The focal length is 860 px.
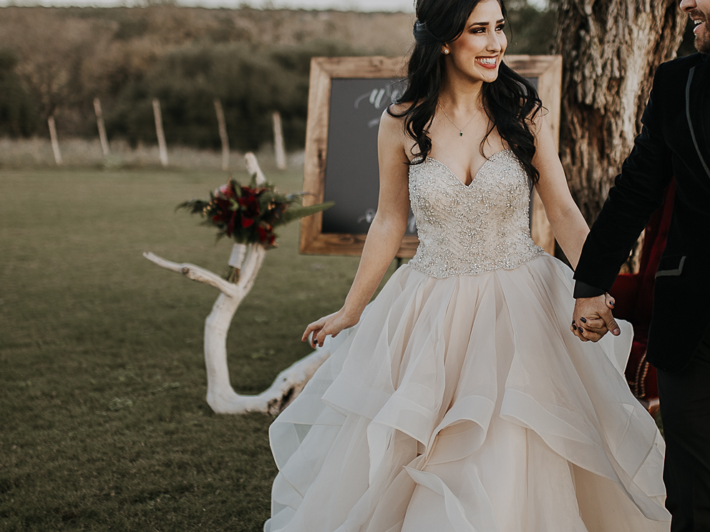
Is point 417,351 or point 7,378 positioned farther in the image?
point 7,378

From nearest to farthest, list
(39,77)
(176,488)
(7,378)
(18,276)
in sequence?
1. (176,488)
2. (7,378)
3. (18,276)
4. (39,77)

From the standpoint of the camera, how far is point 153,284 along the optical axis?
33.5ft

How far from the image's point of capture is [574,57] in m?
4.91

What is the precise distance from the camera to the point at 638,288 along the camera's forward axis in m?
2.93

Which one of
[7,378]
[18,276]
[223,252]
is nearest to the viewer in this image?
[7,378]

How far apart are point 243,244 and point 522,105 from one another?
2689 mm

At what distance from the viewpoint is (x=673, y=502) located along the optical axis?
239 centimetres

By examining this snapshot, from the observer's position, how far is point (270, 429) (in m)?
3.02

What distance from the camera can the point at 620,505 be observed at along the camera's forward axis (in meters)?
2.73

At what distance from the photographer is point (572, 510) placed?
99.3 inches

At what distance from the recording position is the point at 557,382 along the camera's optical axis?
2.67 m

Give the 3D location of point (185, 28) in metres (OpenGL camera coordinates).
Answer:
(-12.54, 17.93, -66.36)

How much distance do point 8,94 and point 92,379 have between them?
43360 mm

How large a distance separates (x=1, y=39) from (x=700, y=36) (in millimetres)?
70269

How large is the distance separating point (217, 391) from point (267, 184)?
1317mm

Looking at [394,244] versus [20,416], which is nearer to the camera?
[394,244]

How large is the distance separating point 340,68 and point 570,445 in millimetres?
3448

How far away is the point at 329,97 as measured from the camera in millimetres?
5410

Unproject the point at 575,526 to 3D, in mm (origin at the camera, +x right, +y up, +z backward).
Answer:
(661, -783, -2508)

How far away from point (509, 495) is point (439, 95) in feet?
4.68

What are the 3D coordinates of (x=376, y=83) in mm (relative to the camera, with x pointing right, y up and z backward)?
(140, 1138, -5340)

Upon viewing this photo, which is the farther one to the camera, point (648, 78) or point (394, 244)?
point (648, 78)
